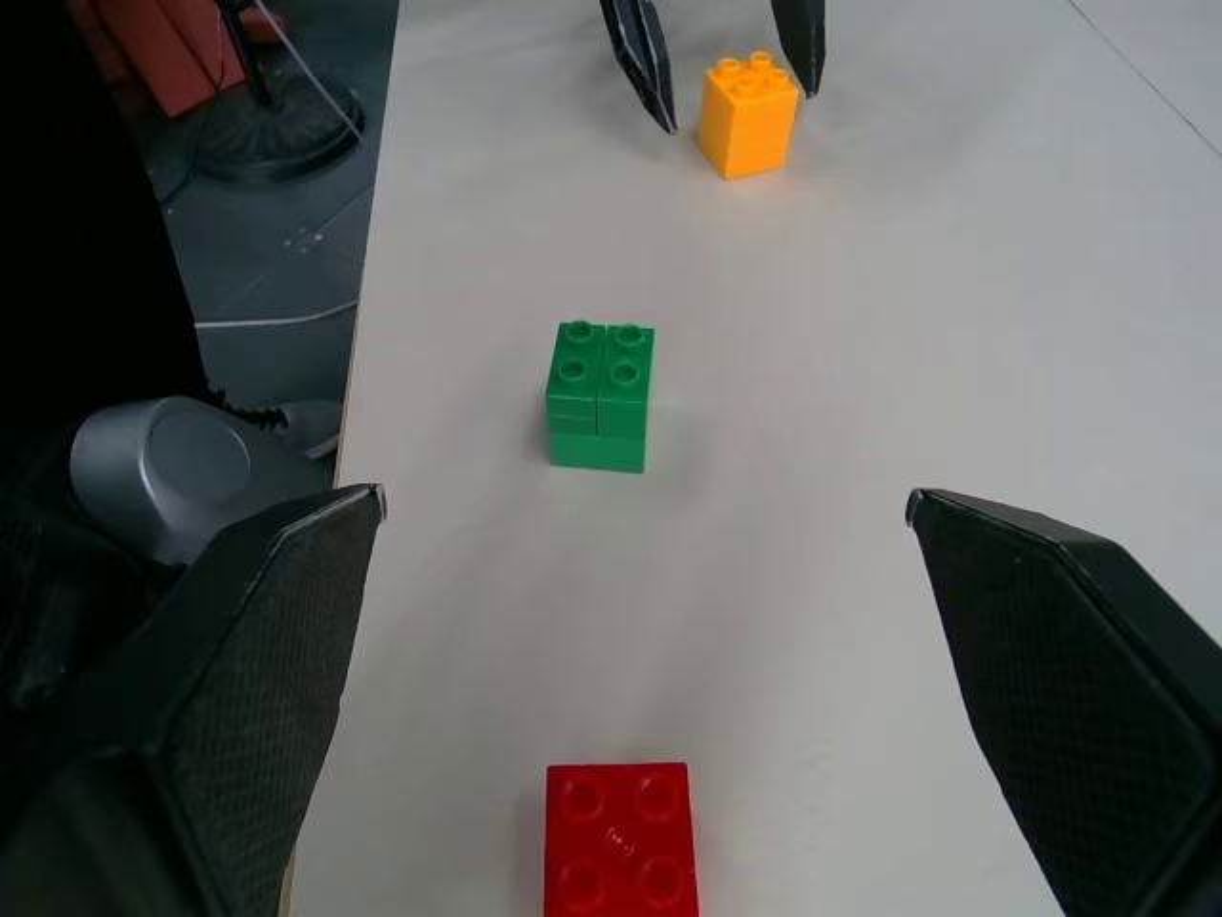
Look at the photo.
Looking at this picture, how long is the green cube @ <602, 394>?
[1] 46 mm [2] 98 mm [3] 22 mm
1
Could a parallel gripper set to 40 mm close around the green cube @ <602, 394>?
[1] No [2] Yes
2
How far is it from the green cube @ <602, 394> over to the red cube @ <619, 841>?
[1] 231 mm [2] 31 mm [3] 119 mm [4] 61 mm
3
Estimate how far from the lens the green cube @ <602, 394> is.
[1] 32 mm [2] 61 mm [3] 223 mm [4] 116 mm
3
